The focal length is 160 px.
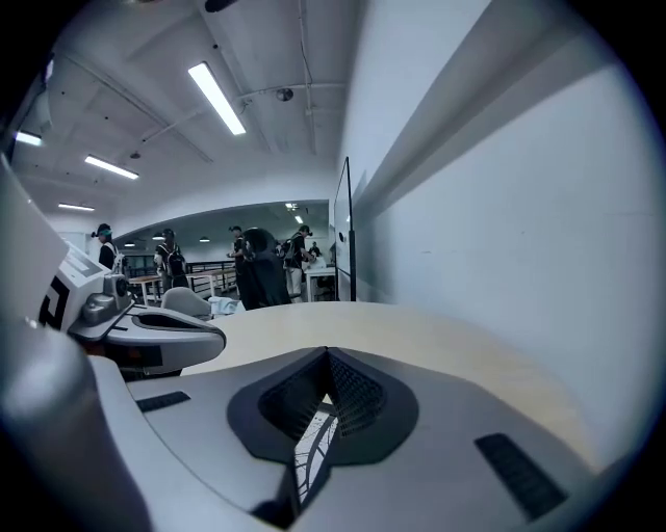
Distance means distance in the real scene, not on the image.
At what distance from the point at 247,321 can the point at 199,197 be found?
3692mm

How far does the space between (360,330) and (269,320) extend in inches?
13.62

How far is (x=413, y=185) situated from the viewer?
27.57 inches

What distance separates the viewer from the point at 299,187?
275.7 cm

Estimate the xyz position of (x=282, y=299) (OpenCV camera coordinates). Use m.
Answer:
(-0.263, 0.168, 0.831)

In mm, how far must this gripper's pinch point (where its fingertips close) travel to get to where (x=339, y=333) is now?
382

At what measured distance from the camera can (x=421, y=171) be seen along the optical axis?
611 mm

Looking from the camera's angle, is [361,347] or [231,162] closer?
[361,347]

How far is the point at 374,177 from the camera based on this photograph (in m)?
0.882

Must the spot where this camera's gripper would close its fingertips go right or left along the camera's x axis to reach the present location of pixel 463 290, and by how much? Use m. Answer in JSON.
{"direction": "right", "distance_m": 0.478}

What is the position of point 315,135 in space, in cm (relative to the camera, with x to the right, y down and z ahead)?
(-23.7, -220.4, 209.3)

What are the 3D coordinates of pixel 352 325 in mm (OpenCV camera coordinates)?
(74, 191, 506)

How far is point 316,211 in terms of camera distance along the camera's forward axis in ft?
13.201

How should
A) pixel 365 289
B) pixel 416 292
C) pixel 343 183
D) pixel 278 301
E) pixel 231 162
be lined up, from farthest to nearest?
pixel 231 162, pixel 365 289, pixel 343 183, pixel 278 301, pixel 416 292

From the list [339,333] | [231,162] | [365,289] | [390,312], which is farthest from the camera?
[231,162]

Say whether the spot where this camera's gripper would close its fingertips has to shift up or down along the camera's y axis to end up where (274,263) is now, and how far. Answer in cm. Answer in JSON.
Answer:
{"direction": "up", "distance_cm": 8.3}

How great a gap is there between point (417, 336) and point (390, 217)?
86.9 cm

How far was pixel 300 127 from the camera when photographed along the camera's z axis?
197.4 cm

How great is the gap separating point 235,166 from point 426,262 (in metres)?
3.672

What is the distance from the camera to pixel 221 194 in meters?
2.654

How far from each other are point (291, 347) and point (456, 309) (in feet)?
1.922

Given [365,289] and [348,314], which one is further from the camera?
[365,289]

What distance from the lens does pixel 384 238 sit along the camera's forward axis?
1180 mm

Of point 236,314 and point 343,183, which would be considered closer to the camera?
point 236,314

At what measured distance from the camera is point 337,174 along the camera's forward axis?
2491 mm

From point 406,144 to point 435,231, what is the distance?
41.2cm

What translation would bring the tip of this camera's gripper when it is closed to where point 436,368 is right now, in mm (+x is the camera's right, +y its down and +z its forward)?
(224, 150, 144)
